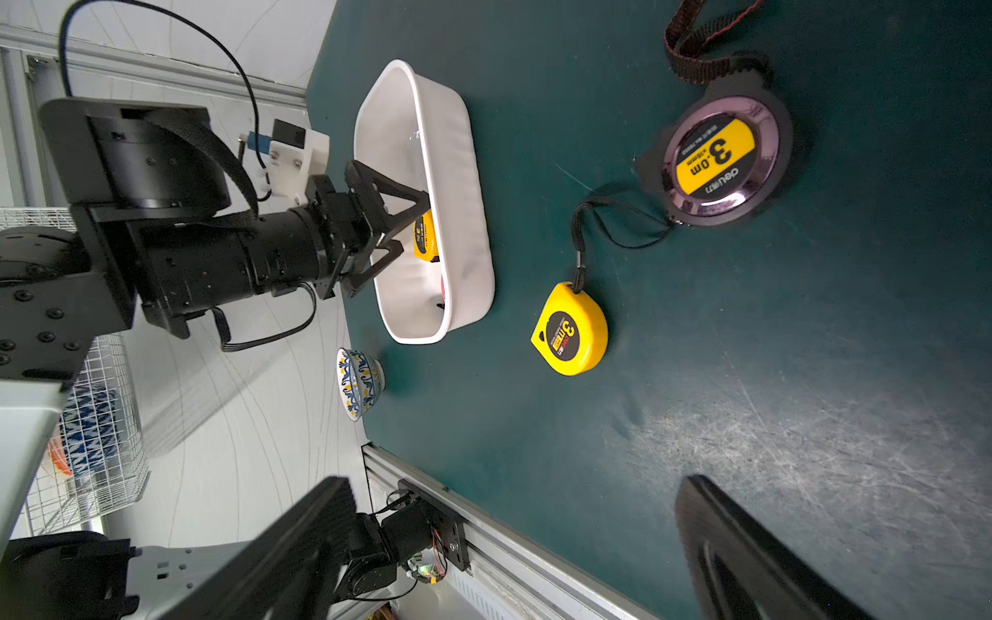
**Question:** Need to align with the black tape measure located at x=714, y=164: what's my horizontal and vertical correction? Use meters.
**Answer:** I'd say 0.096 m right and 0.068 m up.

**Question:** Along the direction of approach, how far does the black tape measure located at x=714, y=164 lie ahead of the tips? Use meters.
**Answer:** 0.112 m more.

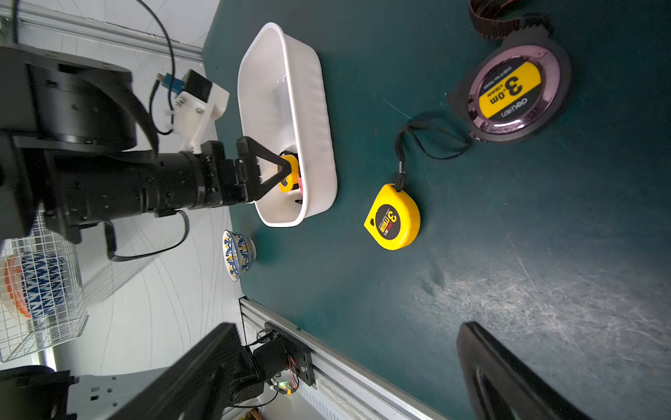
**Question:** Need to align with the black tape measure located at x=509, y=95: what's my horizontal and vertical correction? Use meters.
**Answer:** I'd say 0.106 m right and 0.078 m up.

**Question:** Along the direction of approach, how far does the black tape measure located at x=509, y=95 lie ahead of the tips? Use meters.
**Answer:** 0.104 m more.

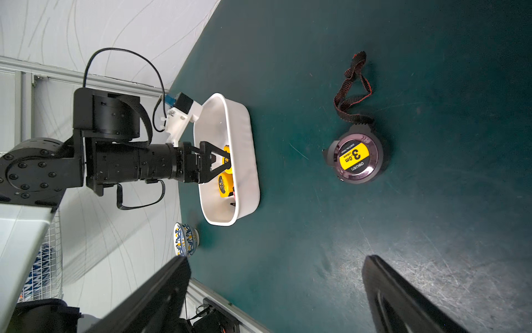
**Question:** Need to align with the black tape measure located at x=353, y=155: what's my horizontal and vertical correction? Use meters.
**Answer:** I'd say 0.089 m right and 0.001 m up.

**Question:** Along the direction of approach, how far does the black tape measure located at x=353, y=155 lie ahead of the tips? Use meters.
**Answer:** 0.128 m more.

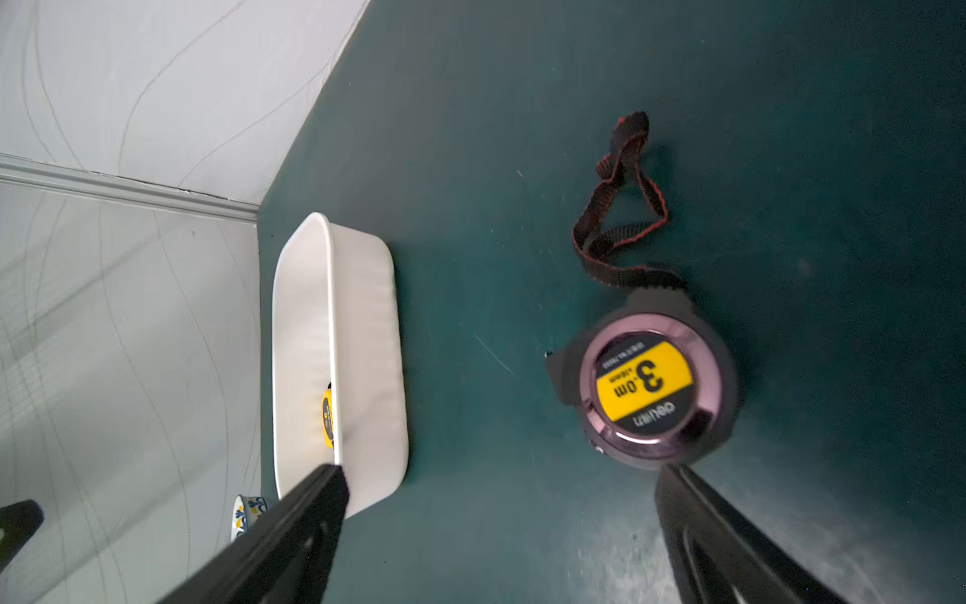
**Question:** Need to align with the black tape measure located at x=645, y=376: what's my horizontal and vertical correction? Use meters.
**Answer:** I'd say 0.055 m right and 0.006 m up.

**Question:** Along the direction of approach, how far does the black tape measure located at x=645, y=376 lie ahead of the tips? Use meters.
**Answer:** 0.038 m more.

